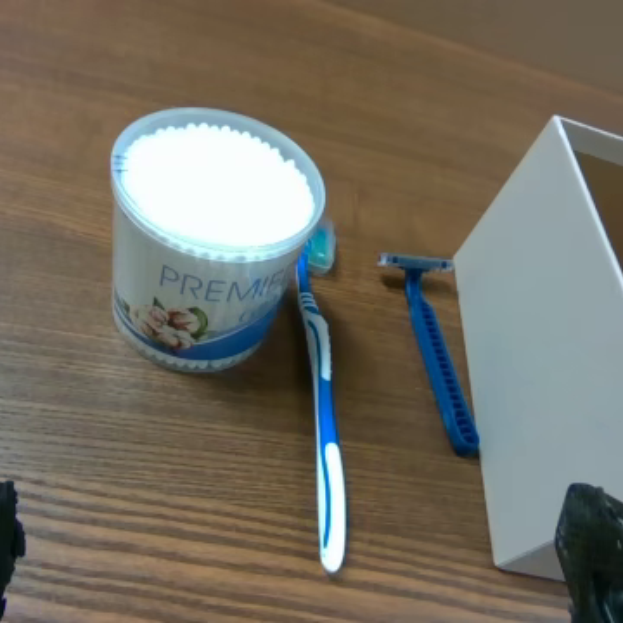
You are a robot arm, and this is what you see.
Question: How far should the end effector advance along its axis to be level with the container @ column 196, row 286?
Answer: 4.5 inches.

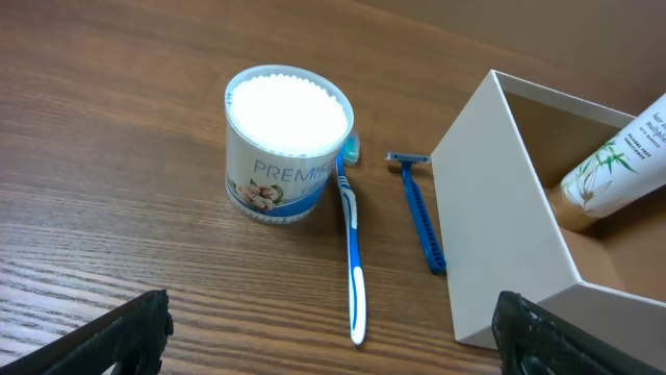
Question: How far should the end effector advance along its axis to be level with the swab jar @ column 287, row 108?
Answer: 5.5 inches.

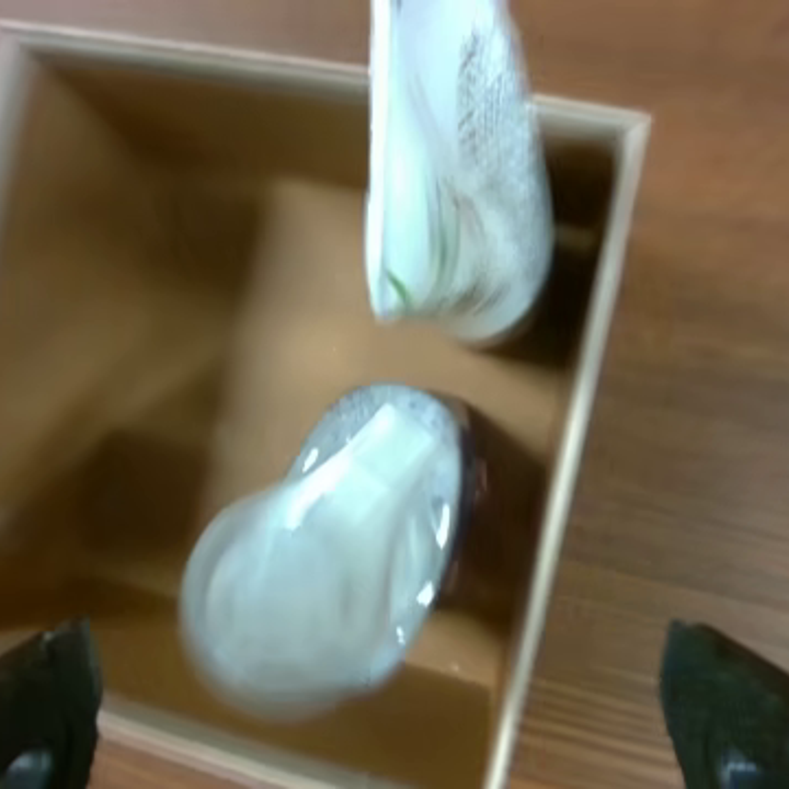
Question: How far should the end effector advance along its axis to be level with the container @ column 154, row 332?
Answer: 8.8 inches.

